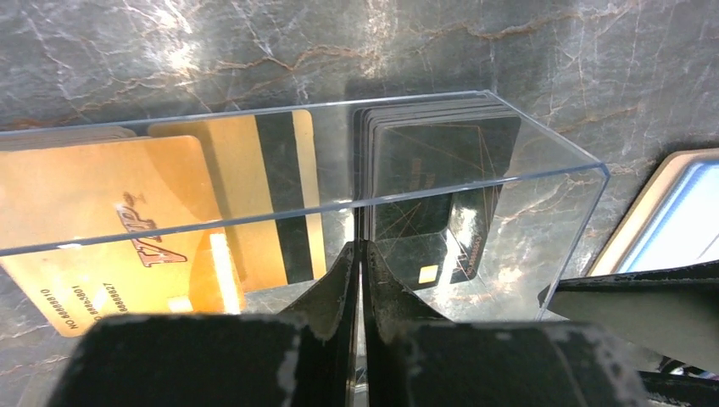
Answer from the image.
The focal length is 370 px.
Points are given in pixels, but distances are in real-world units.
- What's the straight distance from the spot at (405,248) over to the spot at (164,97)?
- about 0.120 m
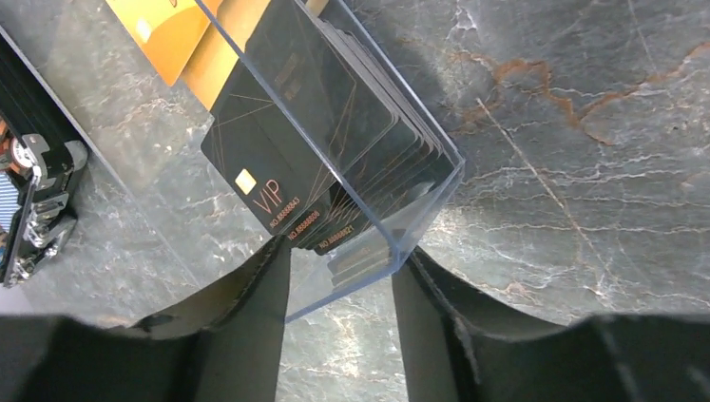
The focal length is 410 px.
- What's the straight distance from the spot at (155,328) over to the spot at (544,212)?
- about 0.126 m
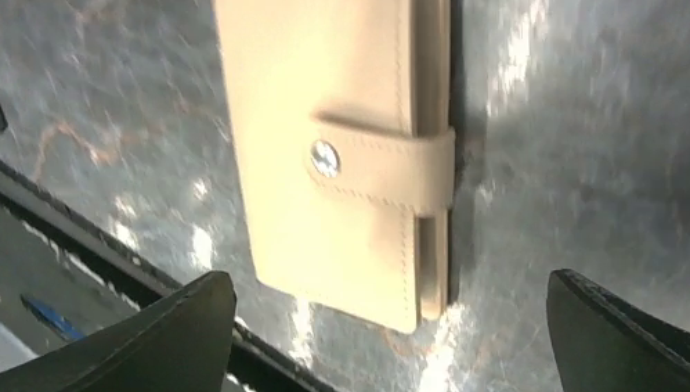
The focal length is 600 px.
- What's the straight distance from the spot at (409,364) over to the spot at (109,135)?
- about 0.174 m
